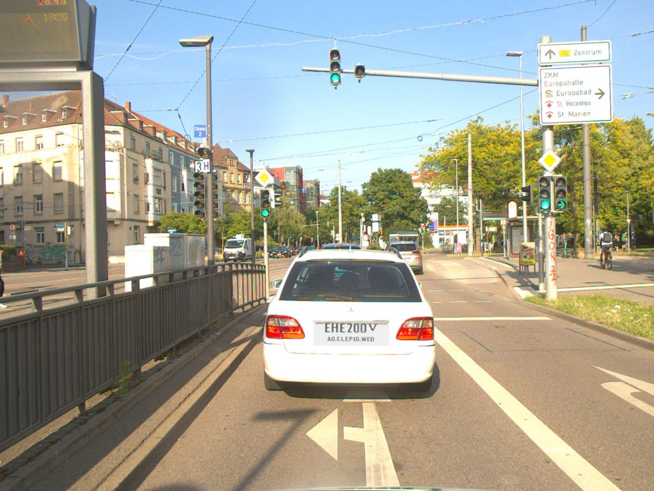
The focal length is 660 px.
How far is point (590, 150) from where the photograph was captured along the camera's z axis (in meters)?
45.4

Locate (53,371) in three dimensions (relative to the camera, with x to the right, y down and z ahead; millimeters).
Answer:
(-1884, 826, 4641)

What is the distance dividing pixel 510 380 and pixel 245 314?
6.50 meters

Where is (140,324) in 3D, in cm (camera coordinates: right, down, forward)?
(-181, 73, 652)

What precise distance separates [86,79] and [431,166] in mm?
65585

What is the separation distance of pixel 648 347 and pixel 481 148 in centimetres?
5739

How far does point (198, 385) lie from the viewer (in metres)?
6.77

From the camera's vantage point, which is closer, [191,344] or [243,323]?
[191,344]

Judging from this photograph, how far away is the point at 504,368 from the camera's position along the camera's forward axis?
8.39m

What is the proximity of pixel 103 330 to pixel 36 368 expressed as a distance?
1198mm

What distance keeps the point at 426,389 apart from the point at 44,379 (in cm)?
337

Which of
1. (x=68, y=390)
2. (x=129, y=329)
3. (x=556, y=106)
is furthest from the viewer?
(x=556, y=106)

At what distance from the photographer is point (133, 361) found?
20.4 ft

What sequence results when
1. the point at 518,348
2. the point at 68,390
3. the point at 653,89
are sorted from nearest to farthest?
the point at 68,390 < the point at 518,348 < the point at 653,89

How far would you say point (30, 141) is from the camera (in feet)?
247

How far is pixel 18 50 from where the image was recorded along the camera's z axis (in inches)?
229

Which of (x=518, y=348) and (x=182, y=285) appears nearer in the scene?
(x=182, y=285)

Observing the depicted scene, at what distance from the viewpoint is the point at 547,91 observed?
16.0 m

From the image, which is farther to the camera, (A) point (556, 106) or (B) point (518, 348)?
(A) point (556, 106)

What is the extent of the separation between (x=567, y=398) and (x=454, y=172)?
60.1 metres

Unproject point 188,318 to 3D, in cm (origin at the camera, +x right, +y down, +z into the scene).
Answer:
(-180, 91, 864)

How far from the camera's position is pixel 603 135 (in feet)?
151

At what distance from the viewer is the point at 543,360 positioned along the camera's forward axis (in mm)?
8886
